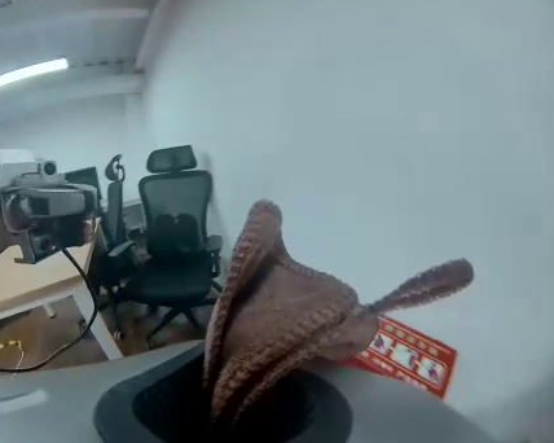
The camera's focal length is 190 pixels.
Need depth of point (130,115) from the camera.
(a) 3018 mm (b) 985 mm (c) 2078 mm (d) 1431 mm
(c) 2078 mm
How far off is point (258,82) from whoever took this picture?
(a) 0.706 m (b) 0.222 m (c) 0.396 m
(a) 0.706 m
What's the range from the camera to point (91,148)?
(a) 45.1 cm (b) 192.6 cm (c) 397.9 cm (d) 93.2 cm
(b) 192.6 cm
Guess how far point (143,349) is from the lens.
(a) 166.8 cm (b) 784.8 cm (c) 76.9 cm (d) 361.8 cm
(c) 76.9 cm
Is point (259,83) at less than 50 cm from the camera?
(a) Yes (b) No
(b) No
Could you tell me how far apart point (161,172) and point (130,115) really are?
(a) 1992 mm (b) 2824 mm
(a) 1992 mm
